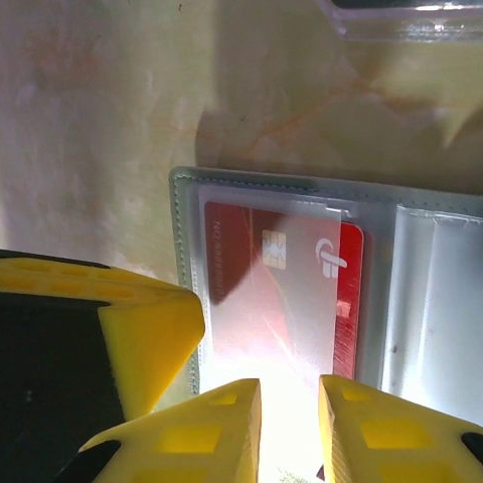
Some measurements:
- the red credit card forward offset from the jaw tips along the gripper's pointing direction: 31 millimeters.
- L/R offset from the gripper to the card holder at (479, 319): Right by 41 millimeters.
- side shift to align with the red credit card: Left by 1 millimeter.
